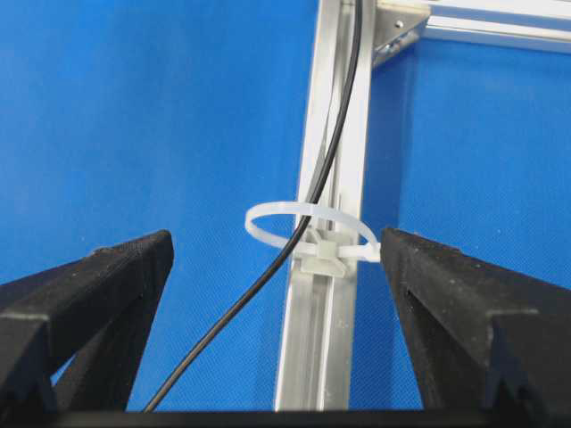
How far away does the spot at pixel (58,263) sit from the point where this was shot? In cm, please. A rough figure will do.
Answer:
28
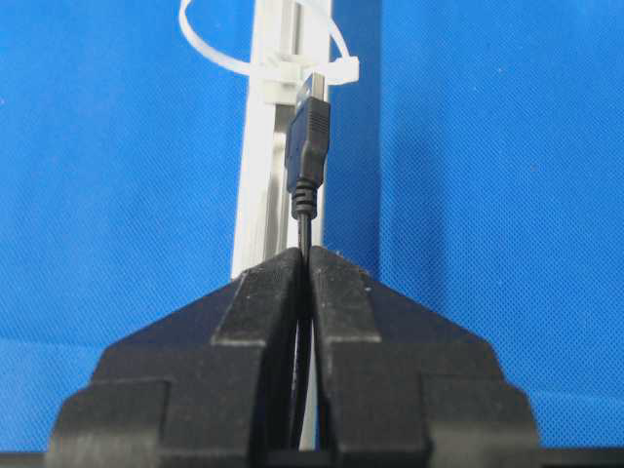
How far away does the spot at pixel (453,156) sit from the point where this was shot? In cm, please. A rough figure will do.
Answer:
25
